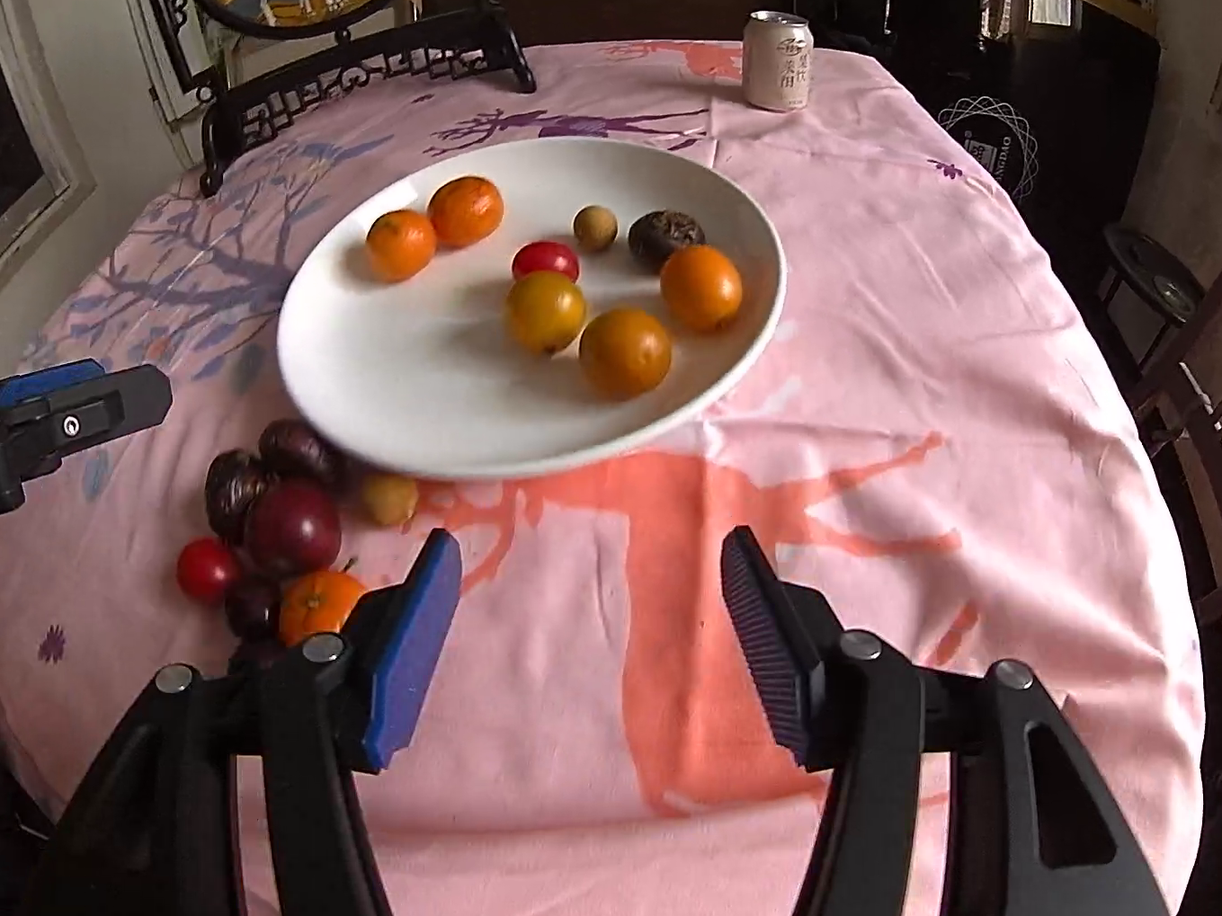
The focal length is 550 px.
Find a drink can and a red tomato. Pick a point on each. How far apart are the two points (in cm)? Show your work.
Drink can: at (777, 61), depth ~ 40.1 cm
Red tomato: at (544, 260), depth ~ 26.1 cm
Difference across the image ~ 29.5 cm
Depth difference = 40.1 - 26.1 = 14.0 cm
Total distance = sqrt(difference across the image**2 + depth difference**2) = sqrt(29.5**2 + 14.0**2) = 32.7 cm
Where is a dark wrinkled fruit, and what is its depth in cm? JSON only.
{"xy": [665, 235], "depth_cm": 26.8}
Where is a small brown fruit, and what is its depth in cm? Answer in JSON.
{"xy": [595, 228], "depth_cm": 28.6}
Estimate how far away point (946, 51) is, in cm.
180.7
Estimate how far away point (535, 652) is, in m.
0.174
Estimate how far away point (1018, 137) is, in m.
0.861
